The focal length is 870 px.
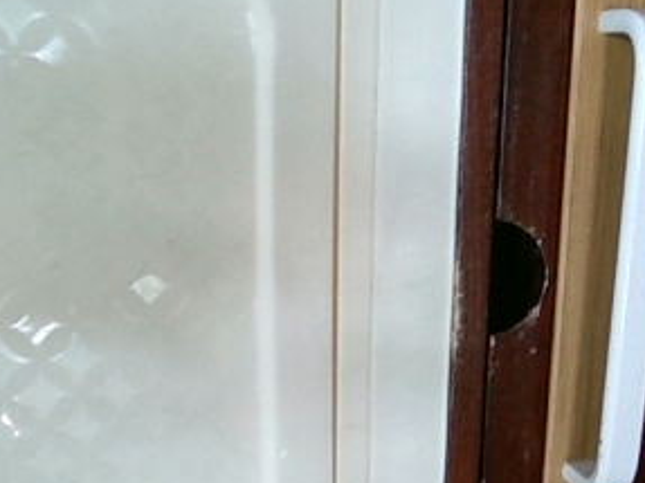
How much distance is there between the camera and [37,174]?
10.41 inches

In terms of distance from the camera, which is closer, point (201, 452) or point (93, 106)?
point (93, 106)

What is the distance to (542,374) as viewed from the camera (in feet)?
1.008

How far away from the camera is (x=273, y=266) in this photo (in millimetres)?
282

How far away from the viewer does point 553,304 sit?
303 millimetres

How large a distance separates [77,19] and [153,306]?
0.273ft

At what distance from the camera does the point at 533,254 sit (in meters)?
0.300

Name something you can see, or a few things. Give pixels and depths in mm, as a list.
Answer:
- tan strip [578, 245]: 296 mm
- handle [630, 245]: 269 mm

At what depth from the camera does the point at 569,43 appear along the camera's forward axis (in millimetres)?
287

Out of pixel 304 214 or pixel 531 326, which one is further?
pixel 531 326

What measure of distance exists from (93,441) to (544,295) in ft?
0.514

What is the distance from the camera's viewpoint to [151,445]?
28.5 centimetres

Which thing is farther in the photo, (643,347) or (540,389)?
(540,389)

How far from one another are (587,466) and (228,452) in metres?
0.131

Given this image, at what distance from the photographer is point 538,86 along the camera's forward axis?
0.946 ft

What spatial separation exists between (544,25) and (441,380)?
0.124m

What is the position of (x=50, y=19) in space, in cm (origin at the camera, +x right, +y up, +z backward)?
(-7.1, 5.8, -25.8)

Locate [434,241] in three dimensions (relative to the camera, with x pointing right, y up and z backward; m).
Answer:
(0.038, 0.000, -0.291)
